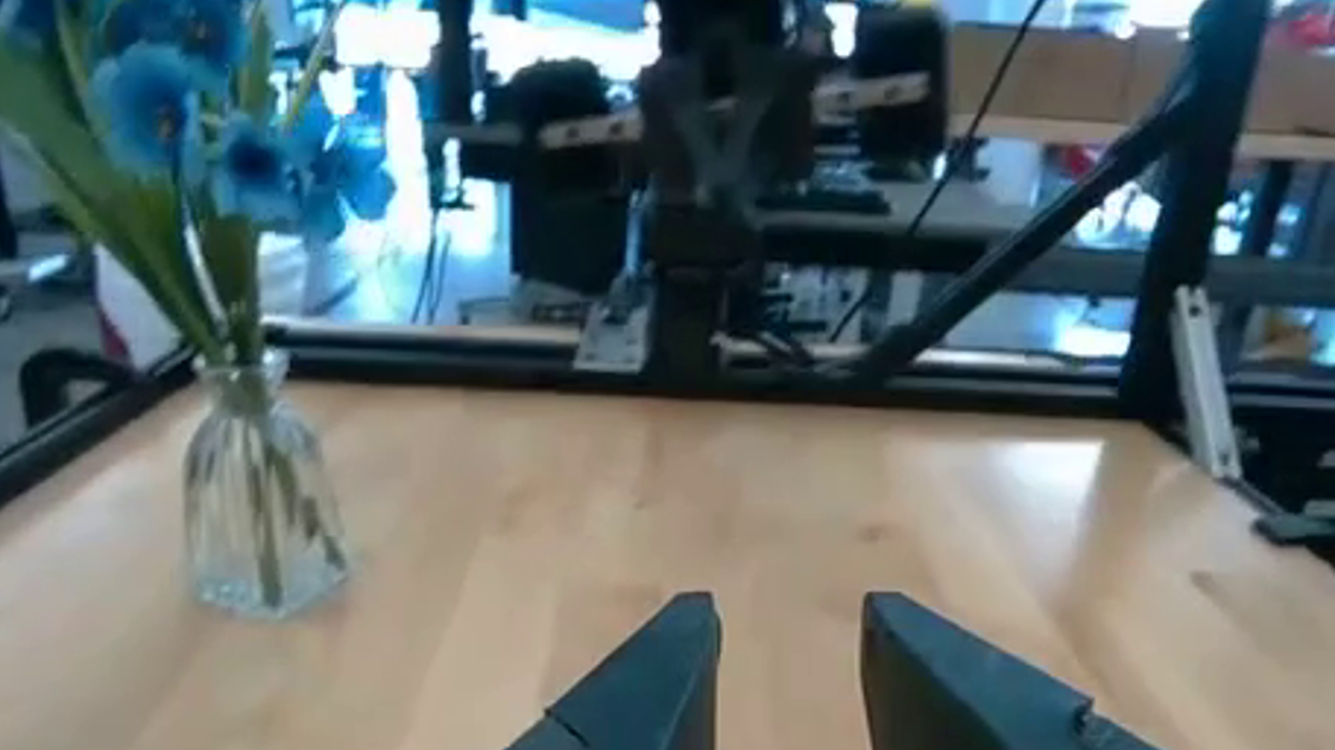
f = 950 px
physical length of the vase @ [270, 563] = 11.4 centimetres
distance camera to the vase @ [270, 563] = 43.2 centimetres
